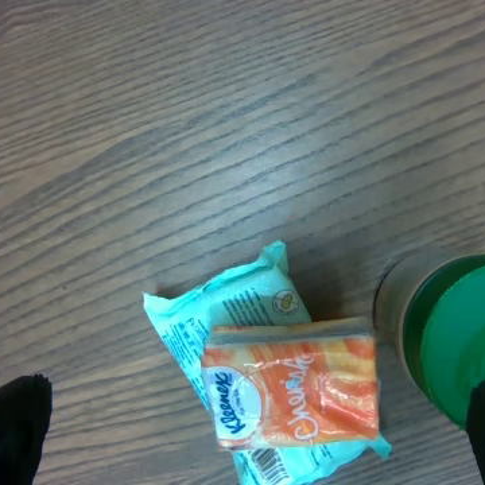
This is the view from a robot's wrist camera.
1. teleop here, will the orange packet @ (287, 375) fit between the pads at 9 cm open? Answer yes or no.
Yes
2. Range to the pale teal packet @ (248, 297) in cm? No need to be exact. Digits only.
21
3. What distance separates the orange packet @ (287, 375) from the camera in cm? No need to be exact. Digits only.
19
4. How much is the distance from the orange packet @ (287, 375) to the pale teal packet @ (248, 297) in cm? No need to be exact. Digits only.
4
